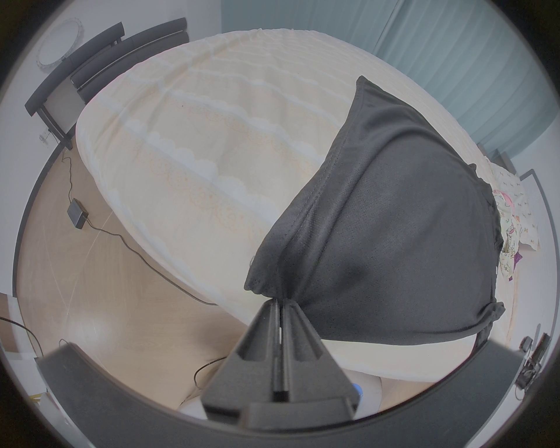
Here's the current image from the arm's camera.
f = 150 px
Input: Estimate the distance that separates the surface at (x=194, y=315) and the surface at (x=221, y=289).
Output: Close to 48.5 centimeters.
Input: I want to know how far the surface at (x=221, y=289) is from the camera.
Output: The surface at (x=221, y=289) sits about 9.6 centimeters away.
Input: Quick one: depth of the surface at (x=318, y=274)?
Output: Roughly 10.6 centimeters.
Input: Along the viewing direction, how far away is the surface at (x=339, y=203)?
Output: Estimated at 11.4 centimeters.
